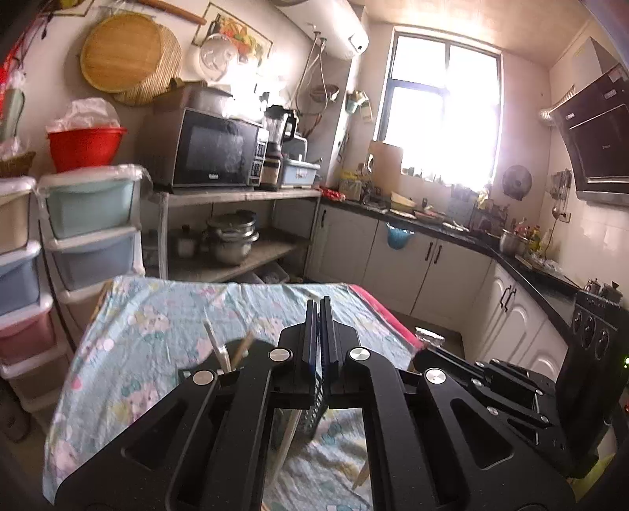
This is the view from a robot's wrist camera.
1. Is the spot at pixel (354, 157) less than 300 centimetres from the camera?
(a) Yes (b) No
(a)
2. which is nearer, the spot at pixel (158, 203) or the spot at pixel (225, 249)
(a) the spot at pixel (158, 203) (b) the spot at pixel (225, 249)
(a)
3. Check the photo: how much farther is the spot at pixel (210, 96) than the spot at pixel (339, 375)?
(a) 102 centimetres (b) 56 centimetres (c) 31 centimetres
(b)
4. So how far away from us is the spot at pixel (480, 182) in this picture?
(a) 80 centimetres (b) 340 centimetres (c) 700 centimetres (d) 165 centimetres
(d)
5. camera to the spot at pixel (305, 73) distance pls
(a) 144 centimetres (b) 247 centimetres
(a)
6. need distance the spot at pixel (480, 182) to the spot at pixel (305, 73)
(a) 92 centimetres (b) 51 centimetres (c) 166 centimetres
(c)
